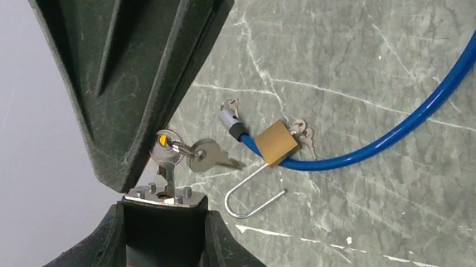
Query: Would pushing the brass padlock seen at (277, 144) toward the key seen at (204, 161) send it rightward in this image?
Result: No
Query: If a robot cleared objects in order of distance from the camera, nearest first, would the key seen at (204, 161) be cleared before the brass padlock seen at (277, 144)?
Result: Yes
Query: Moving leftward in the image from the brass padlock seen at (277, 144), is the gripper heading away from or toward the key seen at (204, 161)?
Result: Toward
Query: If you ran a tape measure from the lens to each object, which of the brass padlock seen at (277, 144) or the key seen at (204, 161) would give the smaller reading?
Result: The key
